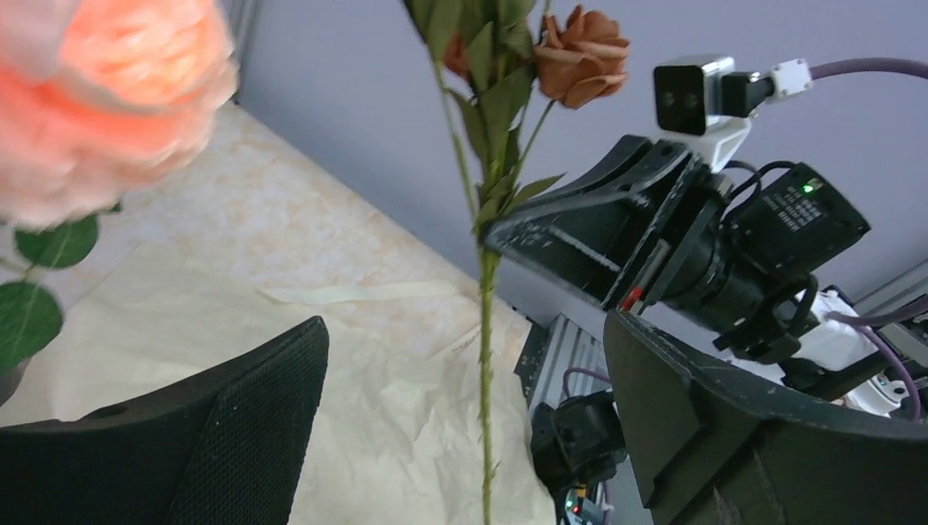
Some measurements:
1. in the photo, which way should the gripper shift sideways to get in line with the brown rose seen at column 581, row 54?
right
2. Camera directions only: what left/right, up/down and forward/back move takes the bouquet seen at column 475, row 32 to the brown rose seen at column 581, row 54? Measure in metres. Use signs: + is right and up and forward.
(0.044, -0.015, -0.011)
